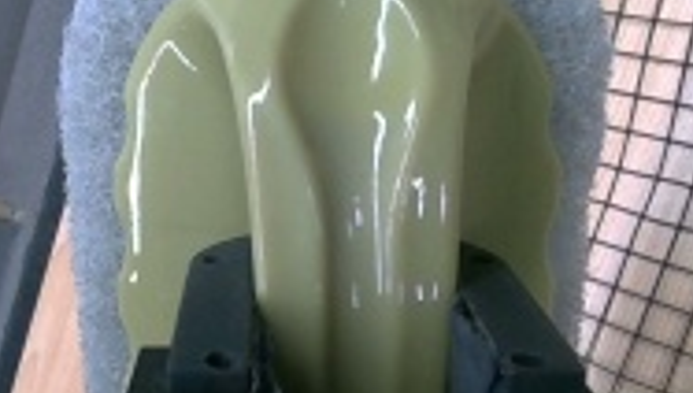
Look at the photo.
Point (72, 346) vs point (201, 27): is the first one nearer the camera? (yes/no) No
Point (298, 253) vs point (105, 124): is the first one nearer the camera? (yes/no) Yes
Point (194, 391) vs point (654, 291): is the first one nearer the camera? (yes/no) Yes
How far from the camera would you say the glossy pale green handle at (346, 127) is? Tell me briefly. Estimated at 8.8cm.
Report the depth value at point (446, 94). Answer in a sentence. Its depth is about 8.7cm.
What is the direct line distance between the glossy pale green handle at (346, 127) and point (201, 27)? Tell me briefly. Approximately 2.2cm.
